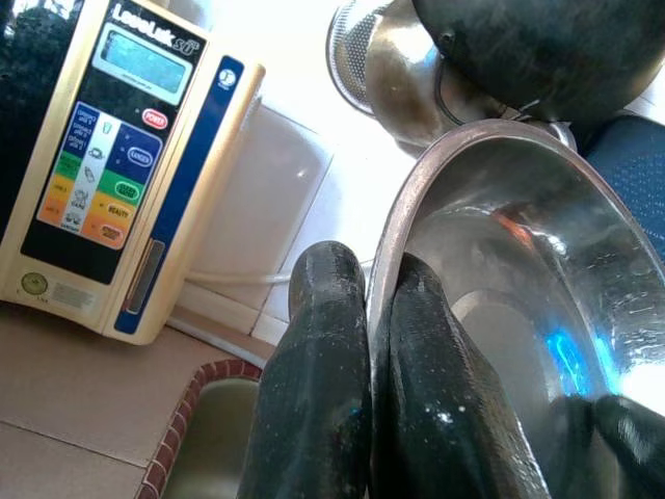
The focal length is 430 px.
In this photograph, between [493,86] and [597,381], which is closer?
[597,381]

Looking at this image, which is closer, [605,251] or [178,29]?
[605,251]

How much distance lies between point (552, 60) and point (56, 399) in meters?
0.488

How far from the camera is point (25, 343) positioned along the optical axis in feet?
1.110

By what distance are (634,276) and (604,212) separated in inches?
1.26

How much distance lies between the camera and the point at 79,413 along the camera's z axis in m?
0.300

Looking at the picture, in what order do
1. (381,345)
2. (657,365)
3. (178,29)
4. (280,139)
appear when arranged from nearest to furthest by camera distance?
(381,345)
(657,365)
(178,29)
(280,139)

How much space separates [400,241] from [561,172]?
0.118 m

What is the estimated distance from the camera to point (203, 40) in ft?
1.063

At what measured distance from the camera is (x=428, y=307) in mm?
73

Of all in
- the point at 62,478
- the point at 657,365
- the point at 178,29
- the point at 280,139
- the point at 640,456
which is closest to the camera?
the point at 640,456

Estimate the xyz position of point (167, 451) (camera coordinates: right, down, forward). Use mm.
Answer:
(-120, 147, 306)

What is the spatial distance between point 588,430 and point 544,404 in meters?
0.022

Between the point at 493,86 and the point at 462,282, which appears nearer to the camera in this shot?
the point at 462,282

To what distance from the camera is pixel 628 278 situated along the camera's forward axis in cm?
18.2

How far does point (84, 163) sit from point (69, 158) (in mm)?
11

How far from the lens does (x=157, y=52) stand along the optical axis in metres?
0.320

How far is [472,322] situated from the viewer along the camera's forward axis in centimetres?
15.9

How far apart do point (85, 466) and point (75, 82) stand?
0.884ft

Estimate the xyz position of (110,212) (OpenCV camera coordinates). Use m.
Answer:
(-0.179, -0.031, 0.338)

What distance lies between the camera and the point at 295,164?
51.8cm

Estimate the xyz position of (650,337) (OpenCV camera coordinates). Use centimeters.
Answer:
(13.5, 3.7, 17.7)

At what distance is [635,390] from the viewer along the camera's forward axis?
17.6 centimetres
